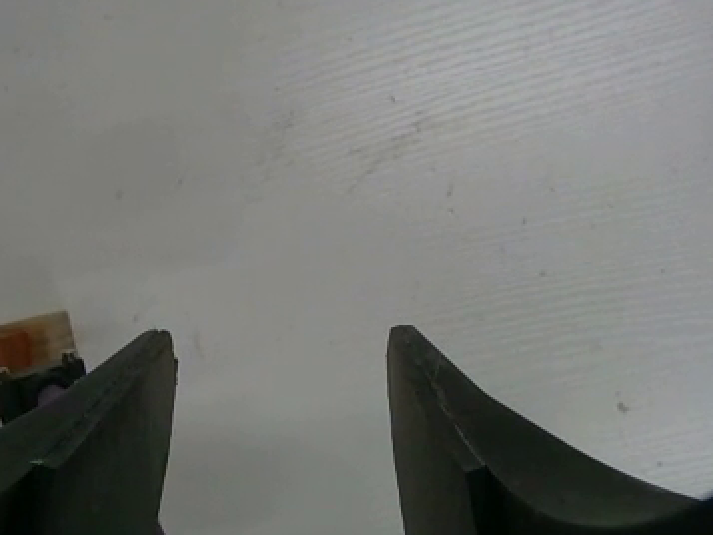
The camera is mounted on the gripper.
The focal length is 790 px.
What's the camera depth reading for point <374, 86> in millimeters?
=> 383 mm
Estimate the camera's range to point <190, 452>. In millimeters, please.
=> 395 mm
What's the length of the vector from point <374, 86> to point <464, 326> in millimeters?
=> 124 mm
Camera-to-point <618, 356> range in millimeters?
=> 381 mm
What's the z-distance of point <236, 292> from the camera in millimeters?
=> 391 mm
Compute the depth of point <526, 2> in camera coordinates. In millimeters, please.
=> 377 mm
